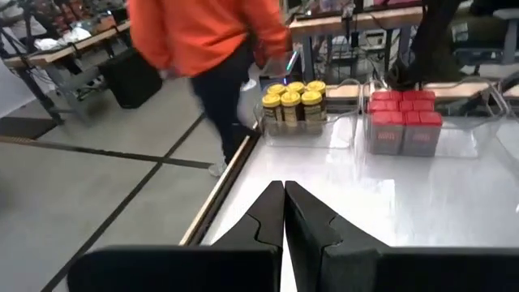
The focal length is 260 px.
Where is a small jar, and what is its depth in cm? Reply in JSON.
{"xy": [290, 98], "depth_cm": 64.9}
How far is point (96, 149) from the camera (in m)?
2.614
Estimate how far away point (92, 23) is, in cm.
301.1
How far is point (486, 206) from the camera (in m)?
0.445
